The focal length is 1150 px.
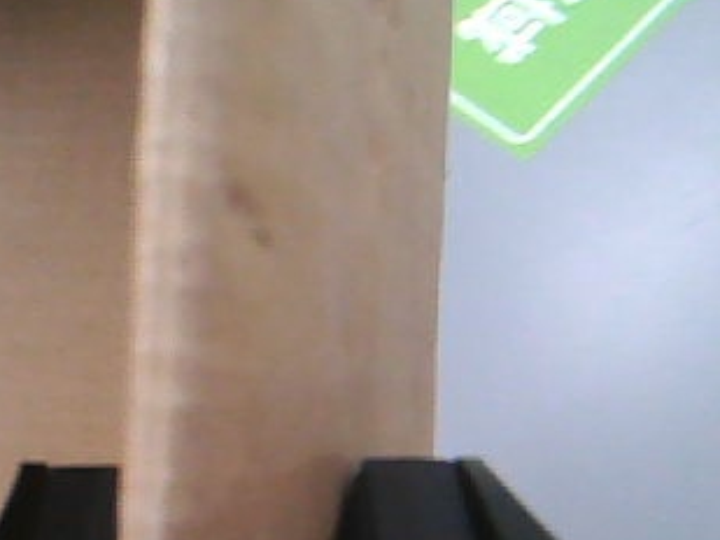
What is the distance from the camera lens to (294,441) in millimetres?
97

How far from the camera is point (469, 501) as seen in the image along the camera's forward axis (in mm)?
108

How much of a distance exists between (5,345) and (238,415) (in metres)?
0.26

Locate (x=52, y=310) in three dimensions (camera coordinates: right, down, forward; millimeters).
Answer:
(-88, 12, 325)

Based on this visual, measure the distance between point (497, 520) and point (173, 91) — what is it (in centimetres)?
4.7

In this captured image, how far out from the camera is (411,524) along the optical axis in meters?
0.10

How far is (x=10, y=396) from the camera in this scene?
328 mm

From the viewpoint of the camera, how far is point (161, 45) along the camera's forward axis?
80mm

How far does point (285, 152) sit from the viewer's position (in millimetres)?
95

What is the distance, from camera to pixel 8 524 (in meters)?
0.10

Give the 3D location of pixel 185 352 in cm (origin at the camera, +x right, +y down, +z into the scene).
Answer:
(-1.2, 0.6, 7.8)

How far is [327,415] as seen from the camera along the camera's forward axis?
0.358 feet

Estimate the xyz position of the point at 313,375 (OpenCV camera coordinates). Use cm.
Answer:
(-0.4, 1.0, 10.4)

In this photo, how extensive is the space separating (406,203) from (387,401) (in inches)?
1.16

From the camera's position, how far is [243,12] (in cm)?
8.5

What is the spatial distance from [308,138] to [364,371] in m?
0.04

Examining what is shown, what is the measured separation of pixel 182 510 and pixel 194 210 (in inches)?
0.81

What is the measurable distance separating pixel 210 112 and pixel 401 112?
0.236 feet
